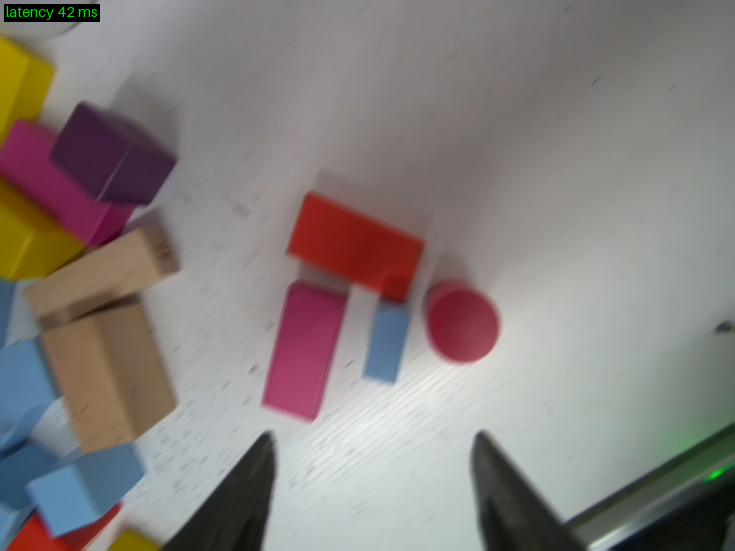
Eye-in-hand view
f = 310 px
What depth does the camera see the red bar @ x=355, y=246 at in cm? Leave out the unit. 14.3
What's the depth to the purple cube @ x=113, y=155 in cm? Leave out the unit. 13.5
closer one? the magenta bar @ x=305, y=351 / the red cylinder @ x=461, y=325 red cylinder
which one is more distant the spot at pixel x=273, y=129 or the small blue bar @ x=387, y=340 spot at pixel x=273, y=129
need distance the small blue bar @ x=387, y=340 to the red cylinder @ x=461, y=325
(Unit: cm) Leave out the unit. 3.1
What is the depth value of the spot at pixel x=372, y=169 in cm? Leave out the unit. 15.2
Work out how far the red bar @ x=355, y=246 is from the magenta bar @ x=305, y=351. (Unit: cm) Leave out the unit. 5.3
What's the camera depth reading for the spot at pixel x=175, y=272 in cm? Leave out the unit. 16.5
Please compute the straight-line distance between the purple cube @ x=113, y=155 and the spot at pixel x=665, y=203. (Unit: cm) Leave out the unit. 24.9
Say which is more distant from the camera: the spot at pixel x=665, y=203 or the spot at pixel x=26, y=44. spot at pixel x=26, y=44
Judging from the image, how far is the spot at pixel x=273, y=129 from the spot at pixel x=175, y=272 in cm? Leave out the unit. 8.6
